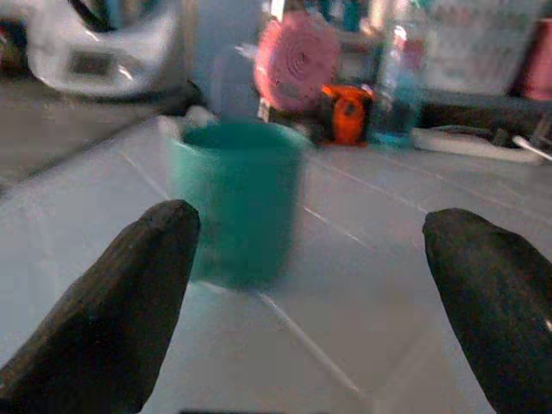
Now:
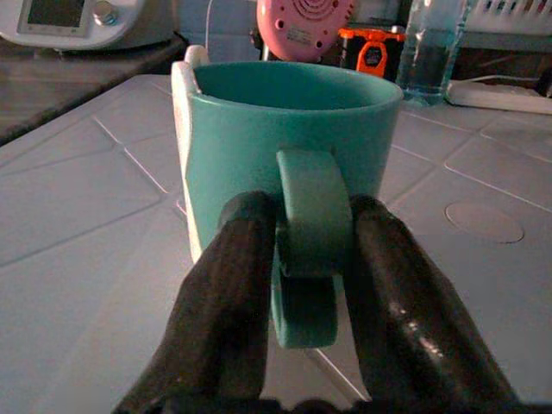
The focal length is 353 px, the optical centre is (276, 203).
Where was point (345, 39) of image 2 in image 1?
[326, 94]
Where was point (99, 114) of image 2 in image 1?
[123, 146]
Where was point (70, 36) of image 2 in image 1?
[100, 83]
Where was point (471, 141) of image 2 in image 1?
[422, 178]
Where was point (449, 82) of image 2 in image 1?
[414, 131]
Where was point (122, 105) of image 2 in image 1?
[140, 141]
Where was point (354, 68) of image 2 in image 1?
[333, 117]
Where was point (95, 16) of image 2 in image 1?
[121, 68]
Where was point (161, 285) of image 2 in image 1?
hidden
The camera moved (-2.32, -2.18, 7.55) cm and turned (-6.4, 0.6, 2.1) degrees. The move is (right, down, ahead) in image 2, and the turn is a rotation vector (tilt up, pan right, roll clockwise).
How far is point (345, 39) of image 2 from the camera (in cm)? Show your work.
Match in image 1: (326, 94)
Lens distortion: small
Without the rotation = (326, 94) rotated by (6.4, -0.6, -2.1) degrees = (319, 47)
Shift in x = 319 - 345 = -26 px
Pixels from centre = 319 - 276 = 43 px
Depth = (focal length * move right - pixels from centre * move ahead) / shift = (353 * (-2.32) - 43 * 7.55) / (-26) = (-818.96 - 324.65) / (-26) = -1143.61 / (-26) = 44.0 cm
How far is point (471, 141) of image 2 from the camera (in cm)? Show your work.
Match in image 1: (422, 178)
Lens distortion: small
Without the rotation = (422, 178) rotated by (6.4, -0.6, -2.1) degrees = (418, 133)
Shift in x = 418 - 471 = -53 px
Pixels from centre = 418 - 276 = 142 px
Depth = (focal length * move right - pixels from centre * move ahead) / shift = (353 * (-2.32) - 142 * 7.55) / (-53) = (-818.96 - 1072.1) / (-53) = -1891.06 / (-53) = 35.7 cm
